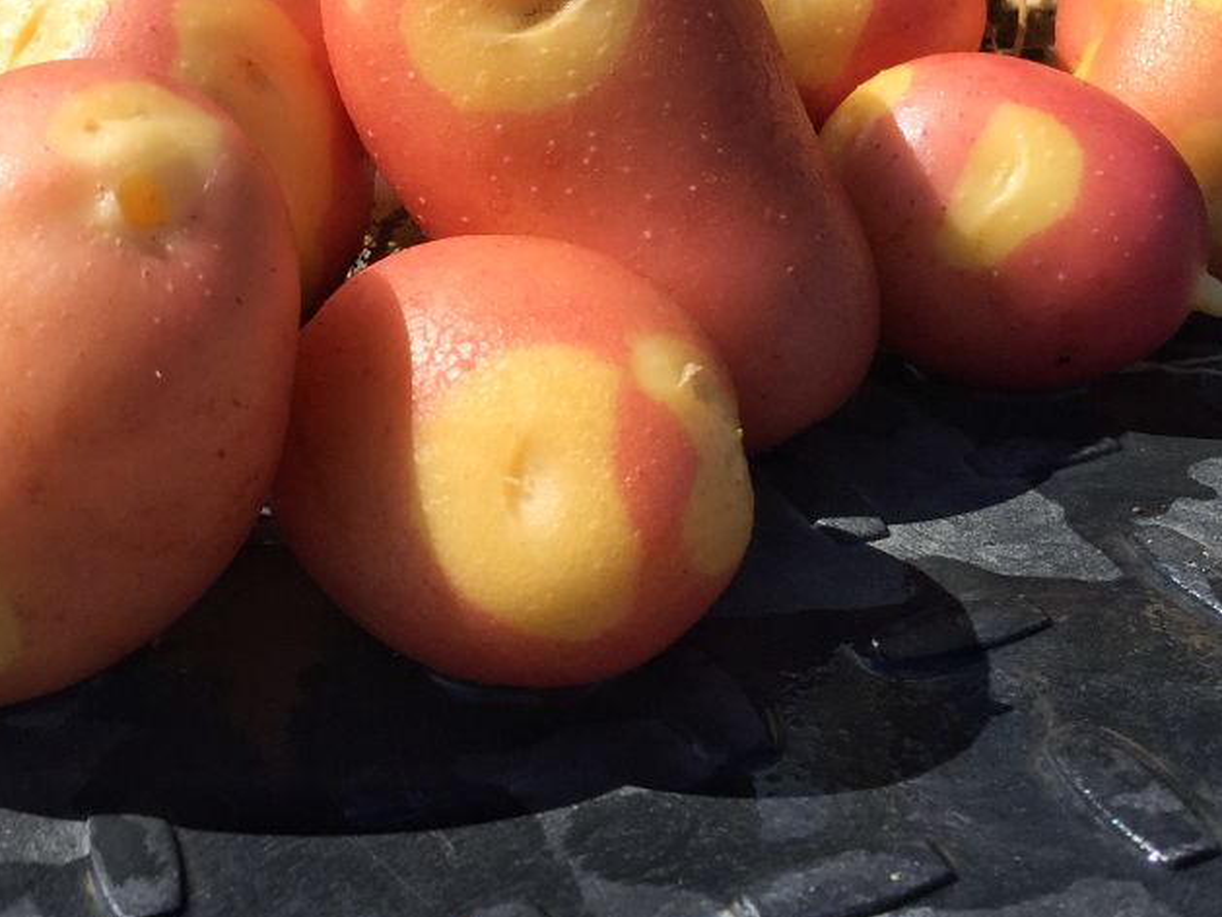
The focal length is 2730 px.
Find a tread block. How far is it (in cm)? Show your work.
Location: (842, 886)
Edge pixels: (735, 916), (949, 863)
Size in the image = √((949 - 735)² + (916 - 863)²) = 220 px
Actual size ≈ 2.2 cm
Distance from the camera = focal length · actual size / size in the image = 2730 · 2.2 / 220 = 27.3 cm
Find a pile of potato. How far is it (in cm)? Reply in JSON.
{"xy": [562, 191], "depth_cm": 32.5}
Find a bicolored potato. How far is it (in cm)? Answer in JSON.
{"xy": [587, 68], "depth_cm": 32.1}
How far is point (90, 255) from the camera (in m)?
0.281
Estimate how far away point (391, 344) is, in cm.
30.2
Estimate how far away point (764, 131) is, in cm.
33.2
